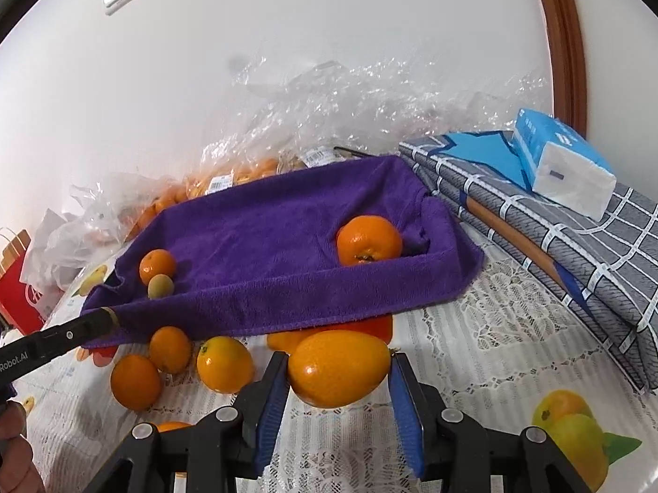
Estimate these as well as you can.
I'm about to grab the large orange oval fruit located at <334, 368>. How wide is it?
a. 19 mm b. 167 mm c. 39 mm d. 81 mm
c.

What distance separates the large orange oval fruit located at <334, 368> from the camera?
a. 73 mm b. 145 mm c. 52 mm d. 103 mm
d.

